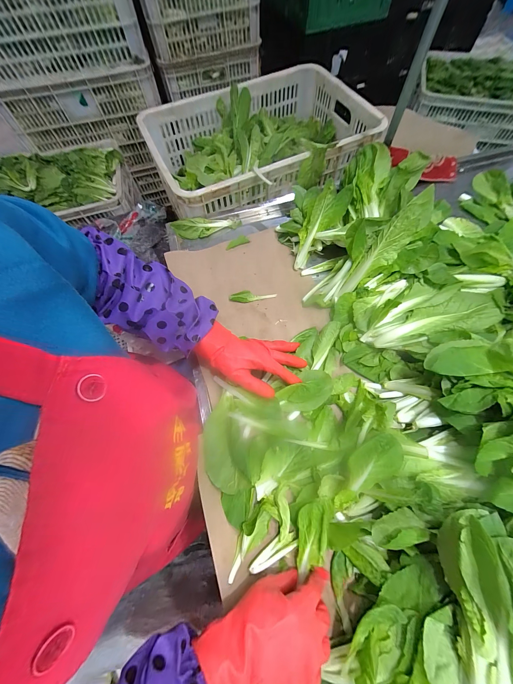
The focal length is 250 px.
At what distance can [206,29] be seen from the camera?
2.599 ft

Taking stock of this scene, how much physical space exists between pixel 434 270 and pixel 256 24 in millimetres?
1086

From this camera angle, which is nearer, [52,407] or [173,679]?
[52,407]

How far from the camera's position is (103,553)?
6.52 inches

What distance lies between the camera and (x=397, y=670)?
0.262m

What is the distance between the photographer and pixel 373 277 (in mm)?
480

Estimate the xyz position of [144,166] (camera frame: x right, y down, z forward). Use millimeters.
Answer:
(-509, -798, 1118)

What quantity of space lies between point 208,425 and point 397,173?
69.5 cm

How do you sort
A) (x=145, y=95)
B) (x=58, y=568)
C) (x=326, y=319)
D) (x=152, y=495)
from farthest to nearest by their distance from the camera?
(x=145, y=95), (x=326, y=319), (x=152, y=495), (x=58, y=568)

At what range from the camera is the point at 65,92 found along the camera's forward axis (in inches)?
33.20

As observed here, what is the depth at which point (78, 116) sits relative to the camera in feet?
2.971

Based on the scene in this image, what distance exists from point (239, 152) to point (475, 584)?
38.99 inches

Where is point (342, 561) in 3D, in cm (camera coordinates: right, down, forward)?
(12.0, 30.8, 34.5)

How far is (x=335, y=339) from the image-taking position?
18.02 inches

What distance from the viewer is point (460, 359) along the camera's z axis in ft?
1.090

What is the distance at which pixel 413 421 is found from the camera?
36.6cm

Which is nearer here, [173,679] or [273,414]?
[173,679]

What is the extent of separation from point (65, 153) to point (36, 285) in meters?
1.158

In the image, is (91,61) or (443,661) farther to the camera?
(91,61)

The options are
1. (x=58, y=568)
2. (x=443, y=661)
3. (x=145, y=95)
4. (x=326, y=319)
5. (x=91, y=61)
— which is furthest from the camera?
(x=145, y=95)

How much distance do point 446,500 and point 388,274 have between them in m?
0.370

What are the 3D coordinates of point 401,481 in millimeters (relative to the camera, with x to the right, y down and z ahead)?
(201, 193, 341)
